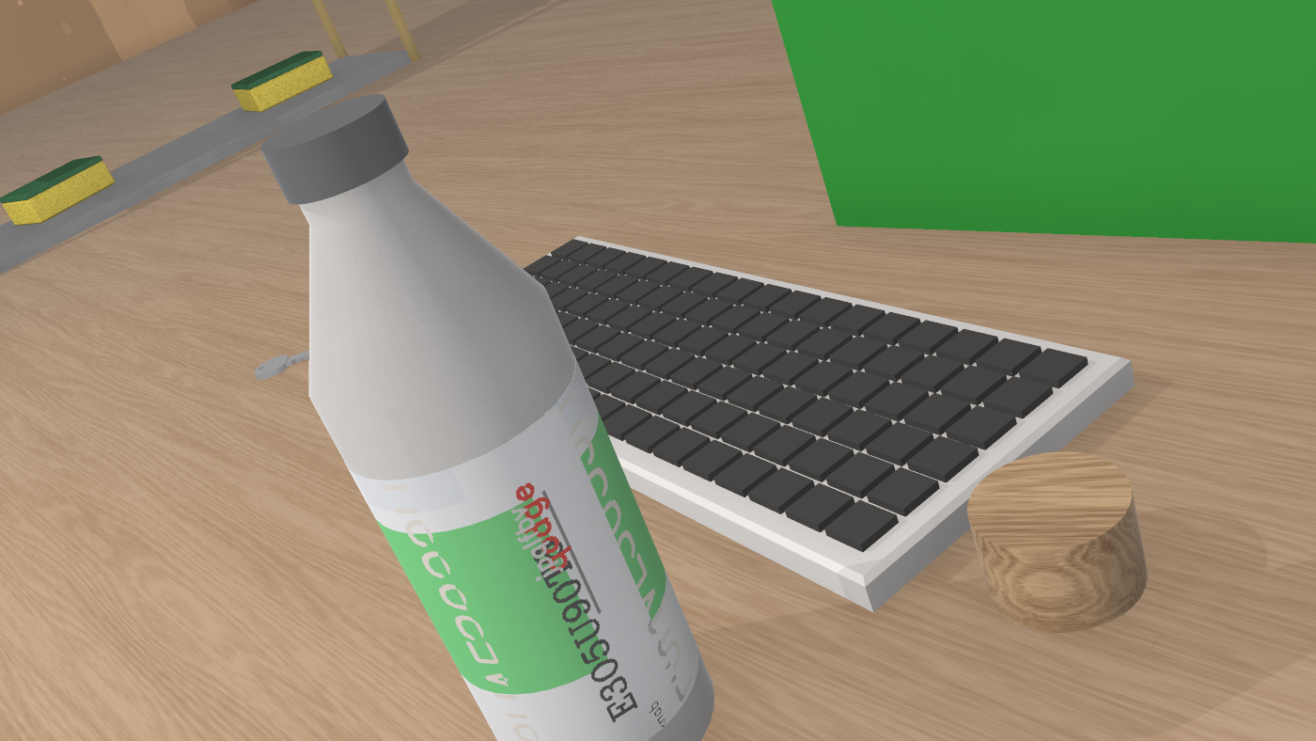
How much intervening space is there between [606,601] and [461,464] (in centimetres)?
5.7

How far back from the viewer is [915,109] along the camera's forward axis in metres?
0.54

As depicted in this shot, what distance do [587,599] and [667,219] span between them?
0.43 m

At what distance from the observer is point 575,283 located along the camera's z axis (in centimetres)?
61.9

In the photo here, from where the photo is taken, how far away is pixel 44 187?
1.28 meters

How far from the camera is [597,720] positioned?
0.32m

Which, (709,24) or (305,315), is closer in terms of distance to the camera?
(305,315)

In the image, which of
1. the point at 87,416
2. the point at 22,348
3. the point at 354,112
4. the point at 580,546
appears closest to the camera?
the point at 354,112

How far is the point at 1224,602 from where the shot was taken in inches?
12.49

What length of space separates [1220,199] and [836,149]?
181 millimetres

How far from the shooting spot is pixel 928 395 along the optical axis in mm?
421

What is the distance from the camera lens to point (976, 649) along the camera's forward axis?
332 millimetres

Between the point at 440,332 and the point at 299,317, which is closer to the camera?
the point at 440,332

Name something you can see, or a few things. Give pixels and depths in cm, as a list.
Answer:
- keyboard [811, 408]: 43.6 cm
- bottle [482, 450]: 27.7 cm

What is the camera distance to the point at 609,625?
307mm

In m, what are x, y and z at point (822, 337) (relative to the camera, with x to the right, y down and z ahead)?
(0.065, -0.013, 0.480)

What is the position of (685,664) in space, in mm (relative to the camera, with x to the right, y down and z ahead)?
(8, 81, 332)

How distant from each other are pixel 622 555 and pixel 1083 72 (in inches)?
11.57
